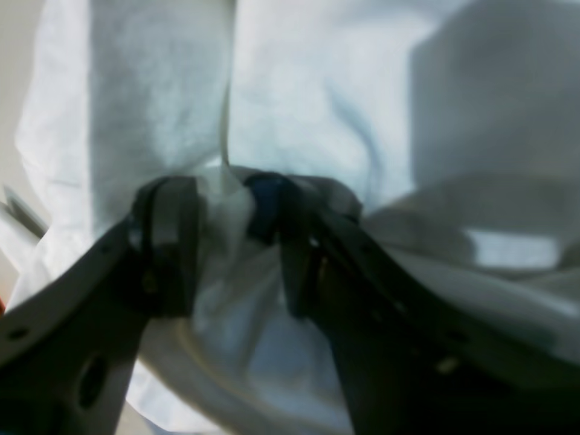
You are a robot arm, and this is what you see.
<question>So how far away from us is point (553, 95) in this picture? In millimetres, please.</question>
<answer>85mm</answer>
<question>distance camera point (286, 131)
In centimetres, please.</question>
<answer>11.8cm</answer>
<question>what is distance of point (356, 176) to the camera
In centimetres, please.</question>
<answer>11.8cm</answer>
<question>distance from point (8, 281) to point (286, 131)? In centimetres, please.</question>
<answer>56.1cm</answer>
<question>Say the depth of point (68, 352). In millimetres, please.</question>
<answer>55mm</answer>
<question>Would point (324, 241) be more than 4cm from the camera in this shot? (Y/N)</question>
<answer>Y</answer>
